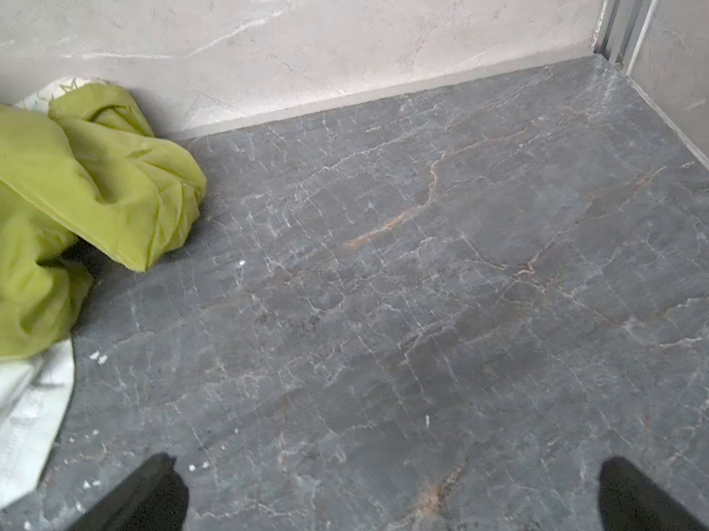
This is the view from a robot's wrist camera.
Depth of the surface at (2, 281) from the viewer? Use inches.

11 inches

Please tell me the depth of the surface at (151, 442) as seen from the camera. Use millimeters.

273 millimeters

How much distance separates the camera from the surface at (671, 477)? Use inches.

8 inches

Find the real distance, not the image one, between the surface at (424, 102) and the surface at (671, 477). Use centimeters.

33 centimeters

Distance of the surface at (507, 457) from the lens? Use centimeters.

23 centimeters

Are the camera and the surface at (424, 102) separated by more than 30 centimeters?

yes

